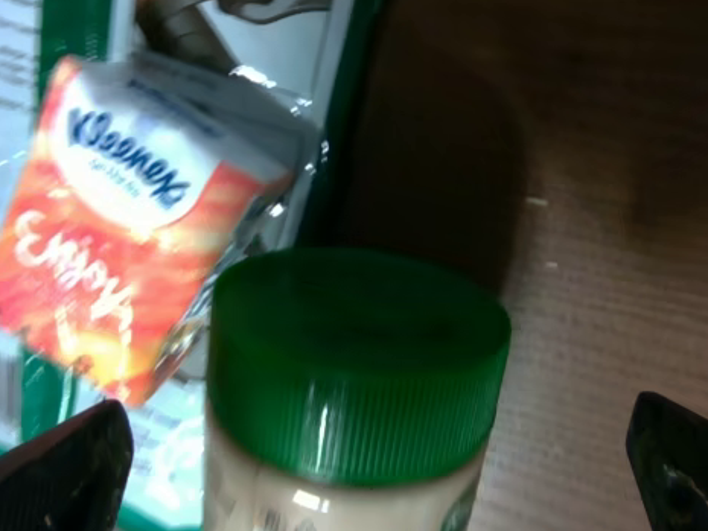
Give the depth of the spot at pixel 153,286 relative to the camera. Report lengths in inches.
Measured from the camera, the spot at pixel 153,286 is 4.6 inches away.

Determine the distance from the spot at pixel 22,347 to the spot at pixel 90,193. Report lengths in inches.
The real-world distance between the spot at pixel 22,347 and the spot at pixel 90,193 is approximately 3.4 inches.

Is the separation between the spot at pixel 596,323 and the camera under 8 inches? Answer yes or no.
Yes.

